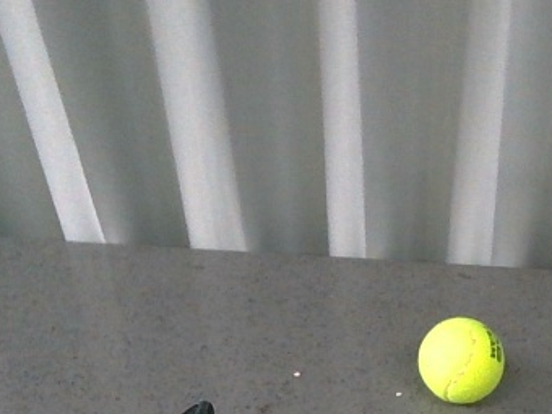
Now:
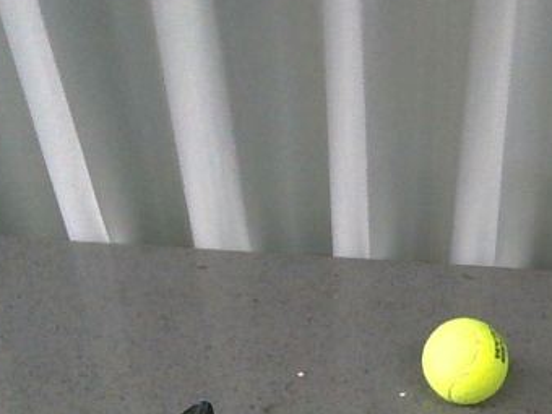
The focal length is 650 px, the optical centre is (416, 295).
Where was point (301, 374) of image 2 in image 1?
[297, 374]
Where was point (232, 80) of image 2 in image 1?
[228, 80]
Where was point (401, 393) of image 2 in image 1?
[397, 393]
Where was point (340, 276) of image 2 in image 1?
[336, 276]
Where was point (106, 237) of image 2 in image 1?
[102, 238]
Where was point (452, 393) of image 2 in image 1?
[448, 393]
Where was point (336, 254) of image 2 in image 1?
[333, 253]
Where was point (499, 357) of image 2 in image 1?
[495, 357]
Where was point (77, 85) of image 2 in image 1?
[72, 85]
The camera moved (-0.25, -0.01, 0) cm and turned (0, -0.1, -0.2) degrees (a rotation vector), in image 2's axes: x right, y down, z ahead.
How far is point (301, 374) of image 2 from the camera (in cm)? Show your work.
Same point in image 1: (297, 374)
Lens distortion: small
Without the rotation = (297, 374) rotated by (0, 0.1, 0.2) degrees = (298, 374)
Parallax in x = 298 - 301 = -3 px, too small to triangulate
Depth by eye ≈ 53.6 cm
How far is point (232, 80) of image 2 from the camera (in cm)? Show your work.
Same point in image 1: (228, 80)
Lens distortion: small
Without the rotation = (228, 80) rotated by (0, 0.1, 0.2) degrees = (230, 79)
Parallax in x = 230 - 232 = -2 px, too small to triangulate
Depth by eye ≈ 61.0 cm
